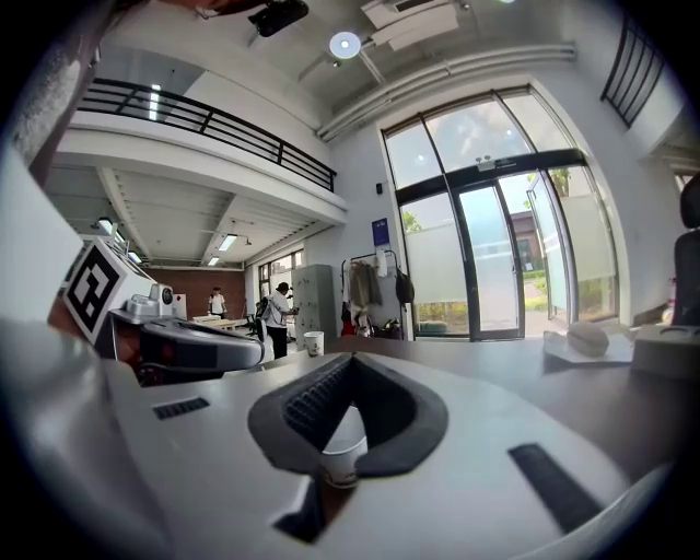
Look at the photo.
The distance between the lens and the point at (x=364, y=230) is 2.9 m.
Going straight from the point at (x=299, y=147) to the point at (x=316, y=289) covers 2.9 m.
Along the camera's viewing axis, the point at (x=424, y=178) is 2.5 m out.
